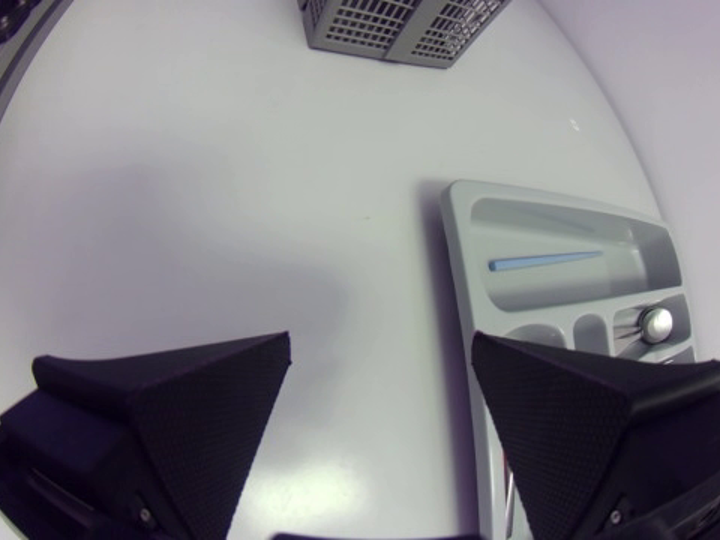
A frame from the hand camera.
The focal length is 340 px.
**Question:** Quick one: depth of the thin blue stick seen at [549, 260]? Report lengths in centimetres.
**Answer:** 25.2 centimetres

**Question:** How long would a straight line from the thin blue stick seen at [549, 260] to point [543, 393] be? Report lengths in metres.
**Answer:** 0.224 metres

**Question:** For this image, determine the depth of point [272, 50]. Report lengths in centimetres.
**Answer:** 21.3 centimetres

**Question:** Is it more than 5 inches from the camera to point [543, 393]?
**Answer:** no

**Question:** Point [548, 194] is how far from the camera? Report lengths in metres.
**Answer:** 0.214 metres

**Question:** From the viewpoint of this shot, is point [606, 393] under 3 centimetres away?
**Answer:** no

